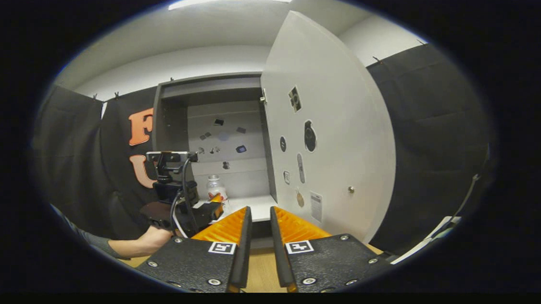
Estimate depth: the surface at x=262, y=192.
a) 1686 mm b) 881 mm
b
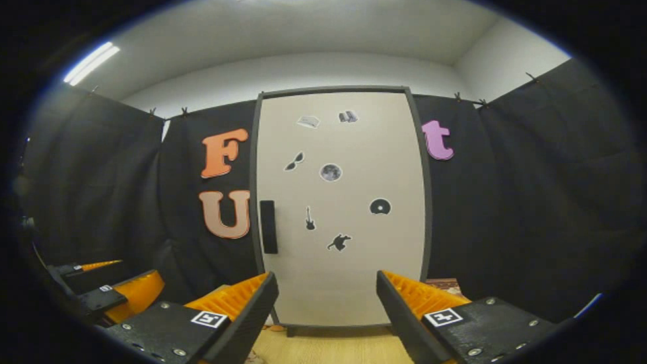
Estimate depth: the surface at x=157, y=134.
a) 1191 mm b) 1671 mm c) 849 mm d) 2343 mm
a
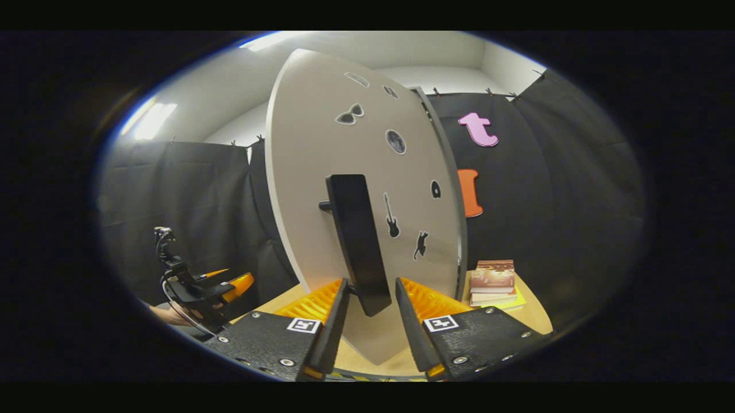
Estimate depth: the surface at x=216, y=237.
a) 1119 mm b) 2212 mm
a
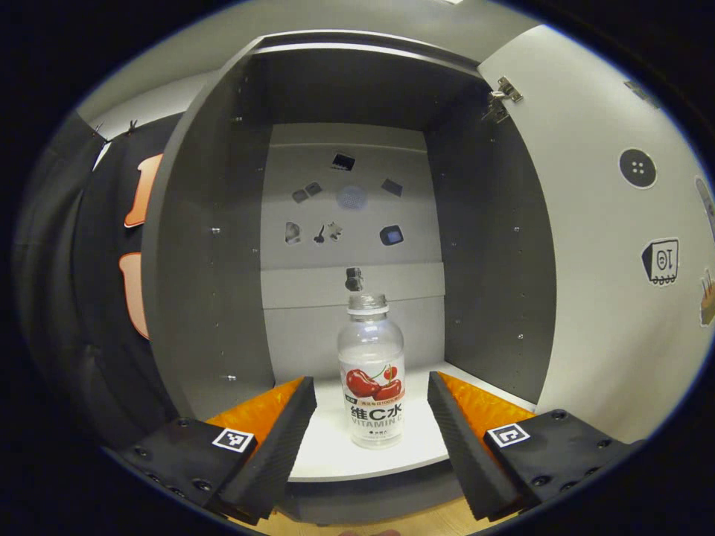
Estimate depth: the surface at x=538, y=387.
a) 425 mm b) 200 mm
b
